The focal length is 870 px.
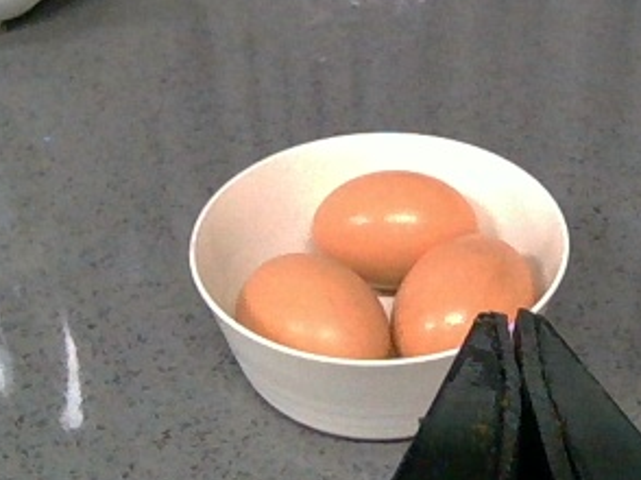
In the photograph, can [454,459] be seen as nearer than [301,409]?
Yes

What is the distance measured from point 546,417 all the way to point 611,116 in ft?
1.235

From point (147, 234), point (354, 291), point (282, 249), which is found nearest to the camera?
point (354, 291)

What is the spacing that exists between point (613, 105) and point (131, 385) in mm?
281

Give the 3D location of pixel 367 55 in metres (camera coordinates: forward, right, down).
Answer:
(0.501, 0.028, -0.108)

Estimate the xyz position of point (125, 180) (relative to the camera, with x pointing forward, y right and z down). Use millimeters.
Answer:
(400, -86, -28)

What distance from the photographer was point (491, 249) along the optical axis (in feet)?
0.883

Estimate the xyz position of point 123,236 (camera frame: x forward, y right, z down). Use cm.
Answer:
(36.5, -7.9, -0.2)

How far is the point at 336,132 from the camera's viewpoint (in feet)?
1.398

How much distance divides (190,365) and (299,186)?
0.072 meters

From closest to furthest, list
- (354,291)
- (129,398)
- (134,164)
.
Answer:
(354,291) < (129,398) < (134,164)

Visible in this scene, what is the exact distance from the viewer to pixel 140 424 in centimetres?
28.3

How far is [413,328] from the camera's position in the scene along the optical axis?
254mm

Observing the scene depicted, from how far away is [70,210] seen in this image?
38.2 centimetres

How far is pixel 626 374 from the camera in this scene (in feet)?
0.934

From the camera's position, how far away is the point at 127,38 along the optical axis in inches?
20.96

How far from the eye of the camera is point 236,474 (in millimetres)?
265

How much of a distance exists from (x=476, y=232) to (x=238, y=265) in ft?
0.269

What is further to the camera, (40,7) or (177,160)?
(40,7)

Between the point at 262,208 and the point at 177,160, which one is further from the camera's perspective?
the point at 177,160

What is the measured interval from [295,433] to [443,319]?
0.201 feet

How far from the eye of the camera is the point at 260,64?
1.622 feet

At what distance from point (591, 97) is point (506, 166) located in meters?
0.171
